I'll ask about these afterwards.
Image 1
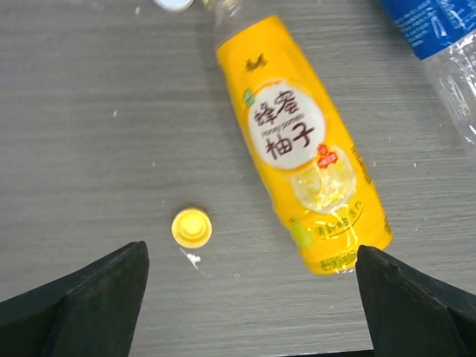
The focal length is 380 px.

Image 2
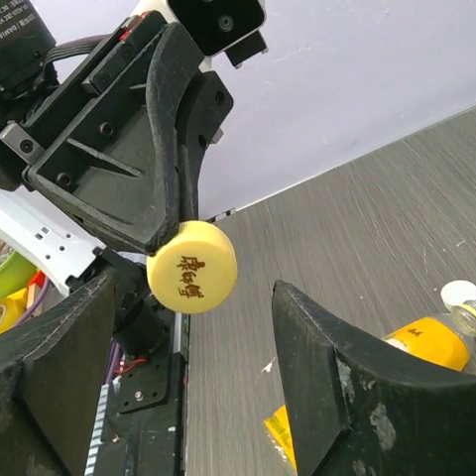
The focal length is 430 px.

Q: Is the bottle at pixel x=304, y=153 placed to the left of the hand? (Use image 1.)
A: no
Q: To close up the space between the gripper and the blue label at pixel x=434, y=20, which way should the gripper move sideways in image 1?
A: right
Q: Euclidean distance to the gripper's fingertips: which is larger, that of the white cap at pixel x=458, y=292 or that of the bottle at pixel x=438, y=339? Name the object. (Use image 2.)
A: the white cap
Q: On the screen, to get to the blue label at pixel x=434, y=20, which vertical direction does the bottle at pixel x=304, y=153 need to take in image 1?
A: up
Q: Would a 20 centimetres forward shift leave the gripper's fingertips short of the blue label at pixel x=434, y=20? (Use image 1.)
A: no
